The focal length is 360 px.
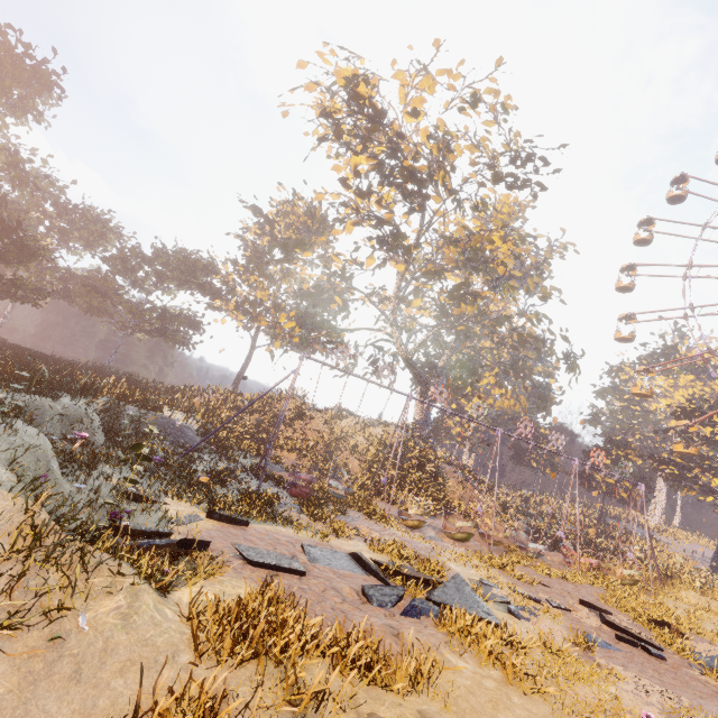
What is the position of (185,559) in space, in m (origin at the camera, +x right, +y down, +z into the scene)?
(-3.12, 3.61, 6.47)

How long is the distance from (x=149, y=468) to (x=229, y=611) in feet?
26.3

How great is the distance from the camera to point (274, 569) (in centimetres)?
792

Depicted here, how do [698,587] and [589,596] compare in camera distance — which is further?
[698,587]

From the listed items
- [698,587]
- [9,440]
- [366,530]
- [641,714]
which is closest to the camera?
[641,714]

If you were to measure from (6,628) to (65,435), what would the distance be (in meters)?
11.0

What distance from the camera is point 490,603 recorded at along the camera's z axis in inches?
413

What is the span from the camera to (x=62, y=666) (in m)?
3.68

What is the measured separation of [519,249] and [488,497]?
2458 cm

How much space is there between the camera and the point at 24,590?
4070 mm

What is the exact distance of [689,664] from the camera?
1084 centimetres

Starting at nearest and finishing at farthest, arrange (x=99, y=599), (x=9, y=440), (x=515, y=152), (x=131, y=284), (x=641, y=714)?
(x=99, y=599) → (x=641, y=714) → (x=9, y=440) → (x=515, y=152) → (x=131, y=284)

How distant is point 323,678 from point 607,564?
25.7 m

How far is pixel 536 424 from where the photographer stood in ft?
209

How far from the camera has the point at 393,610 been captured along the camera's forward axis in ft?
26.1

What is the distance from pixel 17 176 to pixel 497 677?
4702 centimetres

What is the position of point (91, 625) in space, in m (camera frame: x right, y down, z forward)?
(-3.15, 3.14, 4.23)

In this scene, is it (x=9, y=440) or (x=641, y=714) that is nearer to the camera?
(x=641, y=714)

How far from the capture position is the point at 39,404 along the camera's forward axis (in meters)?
12.3

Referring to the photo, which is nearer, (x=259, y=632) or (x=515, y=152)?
(x=259, y=632)

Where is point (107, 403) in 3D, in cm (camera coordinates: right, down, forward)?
(-1146, 202, 1633)

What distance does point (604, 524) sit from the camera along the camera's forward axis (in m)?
47.2

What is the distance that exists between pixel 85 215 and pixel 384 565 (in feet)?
179
